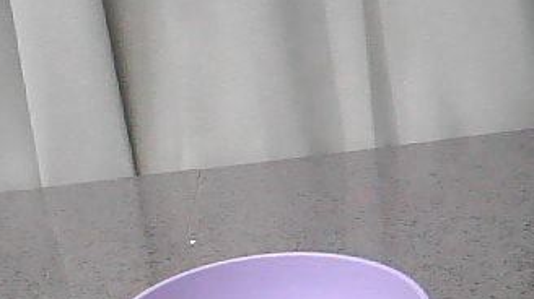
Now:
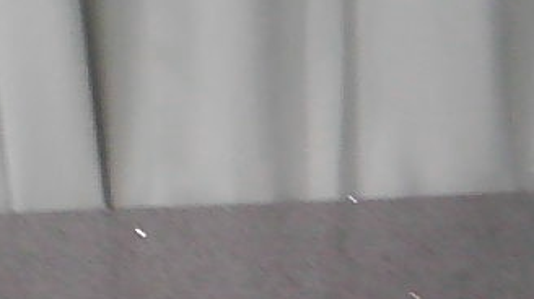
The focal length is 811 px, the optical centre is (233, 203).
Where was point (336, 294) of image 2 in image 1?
[381, 201]
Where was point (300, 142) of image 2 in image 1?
[331, 92]
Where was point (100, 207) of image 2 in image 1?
[128, 175]
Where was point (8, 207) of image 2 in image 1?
[36, 183]
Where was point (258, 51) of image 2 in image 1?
out of view
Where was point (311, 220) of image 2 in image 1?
[350, 162]
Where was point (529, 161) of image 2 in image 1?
out of view
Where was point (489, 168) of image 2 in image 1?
out of view
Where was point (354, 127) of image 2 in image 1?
[385, 73]
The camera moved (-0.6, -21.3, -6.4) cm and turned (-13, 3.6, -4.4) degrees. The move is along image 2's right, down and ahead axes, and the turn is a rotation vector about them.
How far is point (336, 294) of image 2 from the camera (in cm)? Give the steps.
In image 1: (381, 201)
Lens distortion: small
Without the rotation = (381, 201) rotated by (13, -3.6, 4.4) degrees = (339, 24)
Disparity in y = 24 − 294 = -270 px
Pixels from centre = 24 − 203 = -179 px
Depth = (focal length × move down − pixels from centre × move ahead) / disparity = (811 × (-21.3) − (-179) × (-6.4)) / (-270) = (-17274.3 − 1145.6) / (-270) = -18419.9 / (-270) = 68.2 cm
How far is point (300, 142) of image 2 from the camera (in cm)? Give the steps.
In image 1: (331, 92)
Lens distortion: small
Without the rotation = (331, 92) rotated by (13, -3.6, 4.4) degrees = (300, -97)
Disparity in y = -97 − 142 = -239 px
Pixels from centre = -97 − 203 = -300 px
Depth = (focal length × move down − pixels from centre × move ahead) / disparity = (811 × (-21.3) − (-300) × (-6.4)) / (-239) = (-17274.3 − 1920) / (-239) = -19194.3 / (-239) = 80.3 cm
